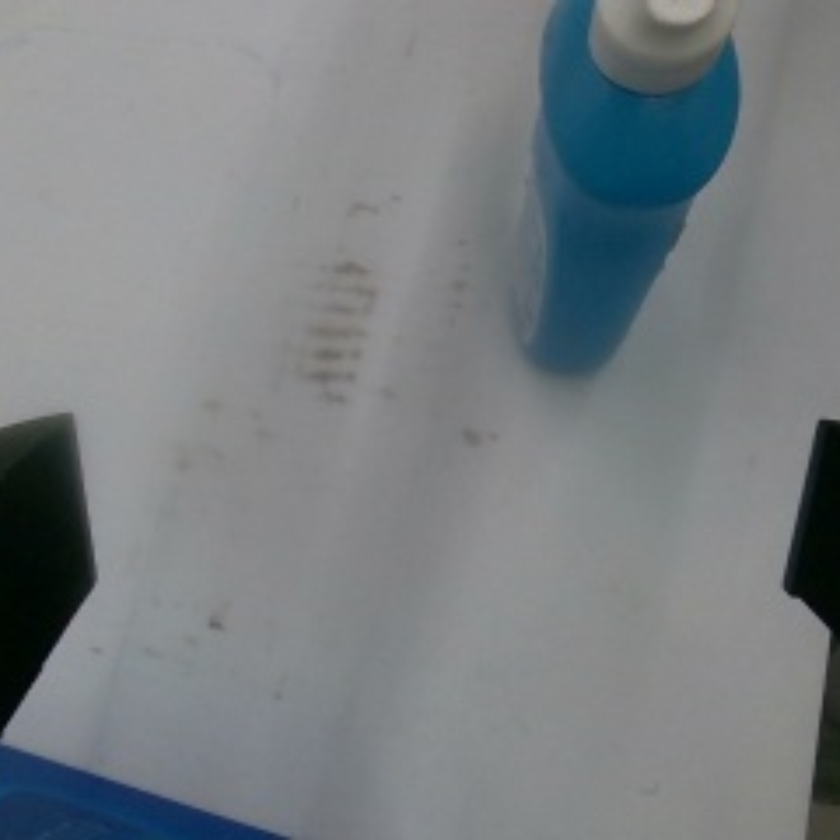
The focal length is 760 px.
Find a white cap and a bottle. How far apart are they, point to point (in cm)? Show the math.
White cap: pixel (656, 40), depth ≈ 17.4 cm
Bottle: pixel (642, 89), depth ≈ 18.7 cm
Difference in the image plane ≈ 0.6 cm
Depth difference = 18.7 − 17.4 = 1.3 cm
Straight-line distance = √(difference in the image plane² + depth difference²) = √(0.6² + 1.3²) = 1.4 cm
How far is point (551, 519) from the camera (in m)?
0.340
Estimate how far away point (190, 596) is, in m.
0.351
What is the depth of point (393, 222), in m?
0.382
